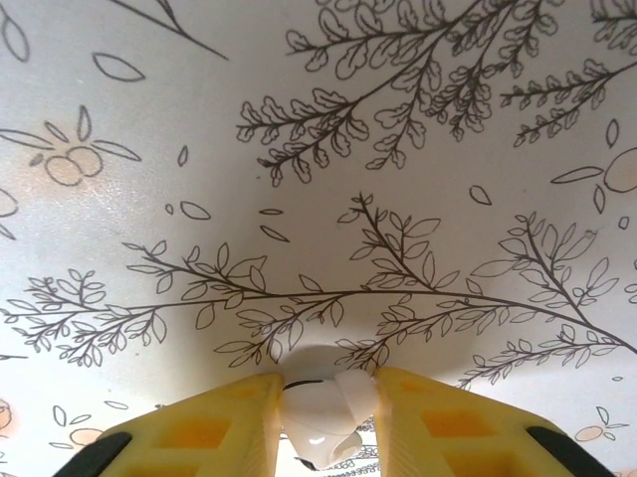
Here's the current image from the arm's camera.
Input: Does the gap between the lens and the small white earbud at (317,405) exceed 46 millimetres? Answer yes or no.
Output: Yes.
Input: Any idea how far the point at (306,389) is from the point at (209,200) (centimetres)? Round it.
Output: Approximately 5 centimetres.
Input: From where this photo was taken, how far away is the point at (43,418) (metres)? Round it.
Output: Approximately 0.09 metres.
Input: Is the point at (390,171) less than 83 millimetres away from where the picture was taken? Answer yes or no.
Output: Yes.
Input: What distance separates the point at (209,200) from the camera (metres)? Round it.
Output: Approximately 0.07 metres.
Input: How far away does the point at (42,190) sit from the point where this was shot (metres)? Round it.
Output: Approximately 0.06 metres.
